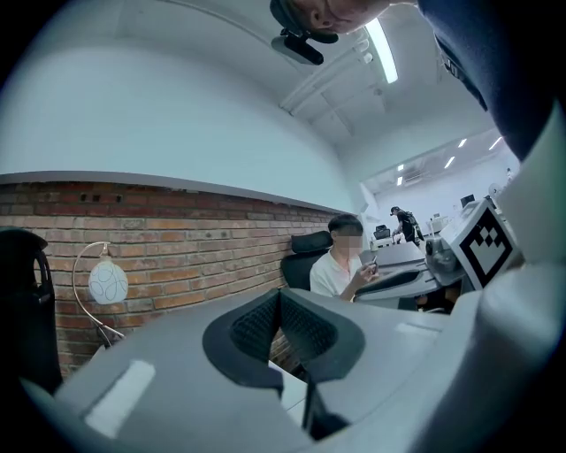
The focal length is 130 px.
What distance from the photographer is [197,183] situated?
0.56 metres

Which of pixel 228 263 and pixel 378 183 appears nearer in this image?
pixel 228 263

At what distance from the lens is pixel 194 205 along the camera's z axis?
24.74 inches

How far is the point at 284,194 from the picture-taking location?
956 millimetres

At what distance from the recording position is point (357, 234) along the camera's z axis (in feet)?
2.35

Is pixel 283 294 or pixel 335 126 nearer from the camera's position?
pixel 283 294

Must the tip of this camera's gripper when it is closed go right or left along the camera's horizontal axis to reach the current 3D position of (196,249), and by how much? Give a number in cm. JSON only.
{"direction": "left", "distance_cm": 42.4}

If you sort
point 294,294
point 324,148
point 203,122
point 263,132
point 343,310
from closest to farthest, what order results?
point 343,310
point 294,294
point 203,122
point 263,132
point 324,148

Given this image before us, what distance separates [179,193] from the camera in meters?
0.58

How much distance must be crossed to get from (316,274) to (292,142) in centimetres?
131.5

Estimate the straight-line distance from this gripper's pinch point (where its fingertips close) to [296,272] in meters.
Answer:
0.84

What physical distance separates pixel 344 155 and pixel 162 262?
3.52 metres

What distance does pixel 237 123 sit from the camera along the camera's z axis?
0.81 m

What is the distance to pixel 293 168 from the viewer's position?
1154 millimetres

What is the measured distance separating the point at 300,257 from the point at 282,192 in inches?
19.51

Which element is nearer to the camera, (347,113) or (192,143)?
(192,143)

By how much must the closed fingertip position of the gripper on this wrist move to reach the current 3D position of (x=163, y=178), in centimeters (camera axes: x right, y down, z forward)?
(-50.8, -24.7, 33.2)

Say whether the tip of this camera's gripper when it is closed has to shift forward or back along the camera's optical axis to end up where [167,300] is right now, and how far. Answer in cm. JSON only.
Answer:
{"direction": "forward", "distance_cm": 32.4}

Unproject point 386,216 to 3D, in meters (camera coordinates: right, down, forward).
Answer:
(4.893, -0.354, 5.299)

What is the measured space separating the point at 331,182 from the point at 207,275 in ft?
6.00

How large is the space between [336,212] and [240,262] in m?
1.57

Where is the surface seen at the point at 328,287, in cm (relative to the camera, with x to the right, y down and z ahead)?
(26.2, 35.0, 67.6)

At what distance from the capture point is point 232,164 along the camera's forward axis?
2.290 ft

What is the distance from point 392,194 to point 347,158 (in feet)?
14.47

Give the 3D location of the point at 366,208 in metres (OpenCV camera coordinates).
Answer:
(1.861, -0.339, 2.613)

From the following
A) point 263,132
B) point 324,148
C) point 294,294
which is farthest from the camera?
point 324,148

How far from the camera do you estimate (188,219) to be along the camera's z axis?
595mm
